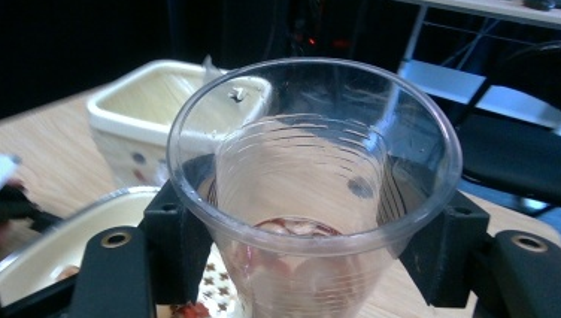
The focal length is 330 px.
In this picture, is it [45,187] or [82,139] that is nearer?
[45,187]

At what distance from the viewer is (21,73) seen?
1176 mm

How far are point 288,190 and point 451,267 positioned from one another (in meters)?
0.081

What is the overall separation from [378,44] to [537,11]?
788 mm

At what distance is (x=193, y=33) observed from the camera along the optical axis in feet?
5.244

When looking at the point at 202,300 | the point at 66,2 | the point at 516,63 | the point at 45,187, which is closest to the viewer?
the point at 202,300

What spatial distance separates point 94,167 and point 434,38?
1807 mm

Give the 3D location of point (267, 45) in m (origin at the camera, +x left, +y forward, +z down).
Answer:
(0.061, 1.538, -0.535)

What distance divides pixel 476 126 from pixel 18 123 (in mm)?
1192

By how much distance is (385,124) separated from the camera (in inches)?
3.82

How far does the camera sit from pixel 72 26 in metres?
1.260

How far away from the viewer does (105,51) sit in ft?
4.662

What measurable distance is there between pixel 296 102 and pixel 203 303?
0.151 m

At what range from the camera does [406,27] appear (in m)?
1.741

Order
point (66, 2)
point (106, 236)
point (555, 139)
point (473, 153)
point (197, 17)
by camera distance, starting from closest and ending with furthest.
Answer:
point (106, 236)
point (473, 153)
point (555, 139)
point (66, 2)
point (197, 17)

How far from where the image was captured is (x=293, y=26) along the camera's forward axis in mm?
2006

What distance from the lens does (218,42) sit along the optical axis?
1.537 m

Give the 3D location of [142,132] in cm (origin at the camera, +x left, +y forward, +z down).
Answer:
(12.1, 28.0, -2.4)

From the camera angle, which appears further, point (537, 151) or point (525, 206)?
point (525, 206)

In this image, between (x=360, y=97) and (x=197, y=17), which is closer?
(x=360, y=97)

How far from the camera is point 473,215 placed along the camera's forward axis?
0.071m

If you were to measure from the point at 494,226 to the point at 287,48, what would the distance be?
69.99 inches

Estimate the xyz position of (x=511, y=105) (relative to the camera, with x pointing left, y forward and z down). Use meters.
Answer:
(-1.134, 1.642, -0.264)
